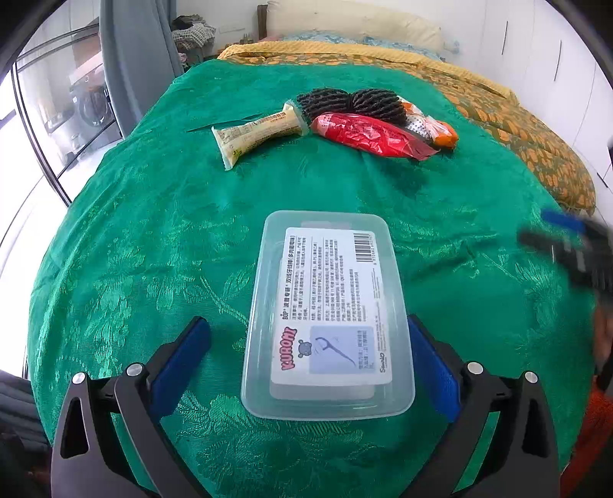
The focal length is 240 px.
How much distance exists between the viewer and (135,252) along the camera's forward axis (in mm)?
138

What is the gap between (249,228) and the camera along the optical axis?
14.8 centimetres

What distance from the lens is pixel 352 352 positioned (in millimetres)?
75

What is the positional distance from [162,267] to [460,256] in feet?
0.642

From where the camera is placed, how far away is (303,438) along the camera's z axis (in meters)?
0.079

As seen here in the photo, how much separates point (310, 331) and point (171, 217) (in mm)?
141

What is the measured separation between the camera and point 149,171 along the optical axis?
199 mm

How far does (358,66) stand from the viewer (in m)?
0.504

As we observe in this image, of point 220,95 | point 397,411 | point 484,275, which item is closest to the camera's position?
point 397,411

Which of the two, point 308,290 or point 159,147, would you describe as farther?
point 159,147

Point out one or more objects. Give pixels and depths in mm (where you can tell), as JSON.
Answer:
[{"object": "orange-white packet", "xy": [436, 129], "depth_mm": 209}, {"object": "orange-flowered blanket", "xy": [516, 127]}, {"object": "green cloth", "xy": [153, 238], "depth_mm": 145}, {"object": "grey curtain", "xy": [133, 58]}, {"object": "red wrapper", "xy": [368, 136], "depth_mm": 185}, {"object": "cream wrapper", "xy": [257, 131], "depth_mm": 191}]

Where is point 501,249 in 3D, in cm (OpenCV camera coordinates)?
(15.4, -0.5, 13.8)

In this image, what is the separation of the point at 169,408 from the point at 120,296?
0.097 m

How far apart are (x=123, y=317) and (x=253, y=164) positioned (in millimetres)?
161

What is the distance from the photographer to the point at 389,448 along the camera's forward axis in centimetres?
7.4

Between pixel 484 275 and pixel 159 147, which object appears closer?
pixel 484 275

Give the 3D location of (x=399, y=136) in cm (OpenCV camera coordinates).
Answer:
(7.7, -10.0, 16.6)

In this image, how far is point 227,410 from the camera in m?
0.085
